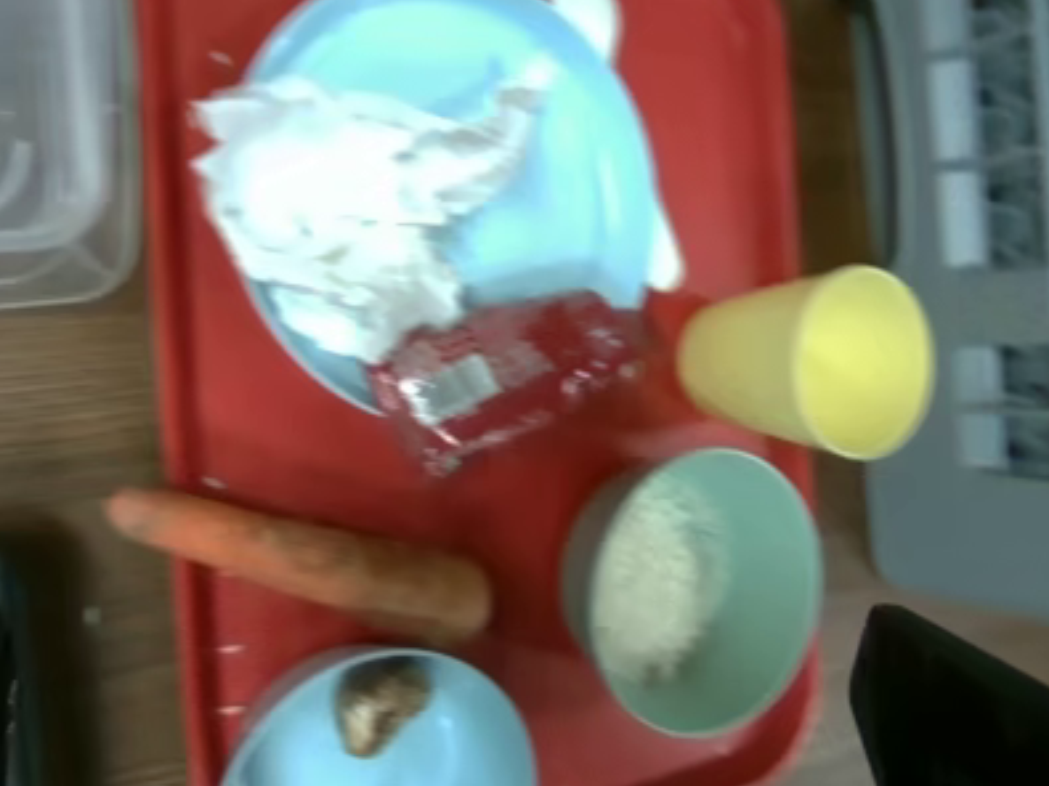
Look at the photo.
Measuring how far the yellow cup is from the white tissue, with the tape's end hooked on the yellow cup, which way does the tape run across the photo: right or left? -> Left.
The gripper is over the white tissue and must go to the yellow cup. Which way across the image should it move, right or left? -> Right.
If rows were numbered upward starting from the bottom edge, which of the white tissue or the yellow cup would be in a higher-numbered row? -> The white tissue.
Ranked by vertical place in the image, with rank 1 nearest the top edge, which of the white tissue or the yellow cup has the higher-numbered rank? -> The yellow cup.
